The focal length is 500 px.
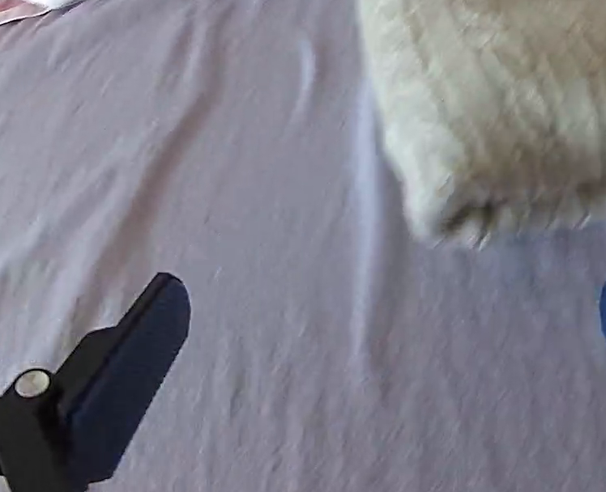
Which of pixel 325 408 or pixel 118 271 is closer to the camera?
pixel 325 408

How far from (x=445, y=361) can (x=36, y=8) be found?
0.430 meters

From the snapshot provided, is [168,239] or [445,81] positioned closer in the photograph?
[445,81]

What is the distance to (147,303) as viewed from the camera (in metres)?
0.105

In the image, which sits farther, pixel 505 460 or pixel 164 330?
pixel 505 460

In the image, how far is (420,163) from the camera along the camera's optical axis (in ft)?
0.460

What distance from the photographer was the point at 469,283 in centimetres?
16.4

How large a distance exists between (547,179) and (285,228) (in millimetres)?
101

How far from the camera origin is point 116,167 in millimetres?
245

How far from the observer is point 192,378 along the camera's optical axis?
180 mm

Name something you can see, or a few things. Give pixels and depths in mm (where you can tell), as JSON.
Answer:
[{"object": "cream cable-knit sweater", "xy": [602, 64]}, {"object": "lilac bed sheet", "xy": [253, 178], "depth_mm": 210}]

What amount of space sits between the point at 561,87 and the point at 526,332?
8.0 cm

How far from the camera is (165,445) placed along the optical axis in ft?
0.563

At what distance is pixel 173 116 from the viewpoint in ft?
0.805

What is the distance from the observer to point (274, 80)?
0.768 ft

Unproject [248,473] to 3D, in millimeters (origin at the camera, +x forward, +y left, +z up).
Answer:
(158, 21, -78)

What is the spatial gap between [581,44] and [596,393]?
11.1 cm

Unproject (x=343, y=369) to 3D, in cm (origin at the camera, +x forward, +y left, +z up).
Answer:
(16.3, -1.2, -4.2)
